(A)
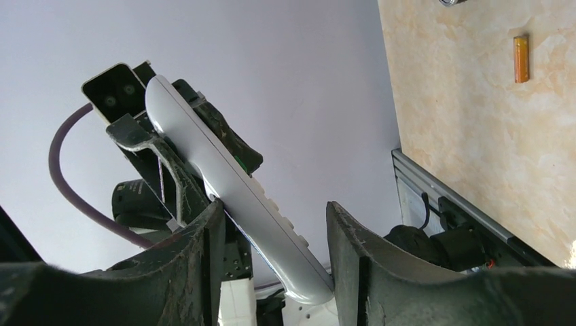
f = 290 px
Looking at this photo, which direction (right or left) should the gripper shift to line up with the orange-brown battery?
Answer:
Right
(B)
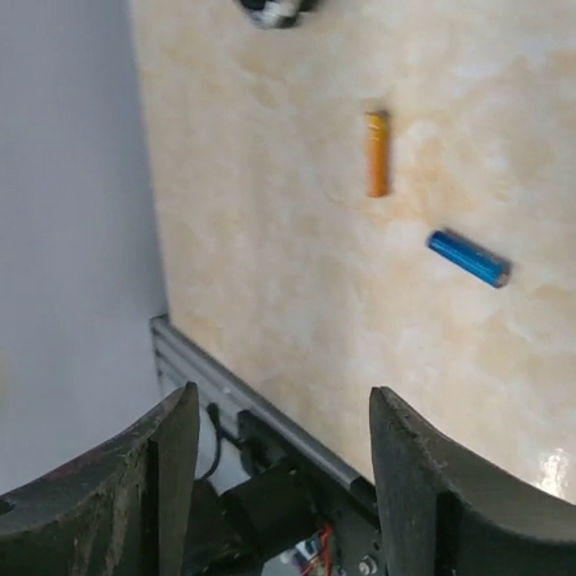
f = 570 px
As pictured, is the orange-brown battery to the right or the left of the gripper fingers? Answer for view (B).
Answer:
Right
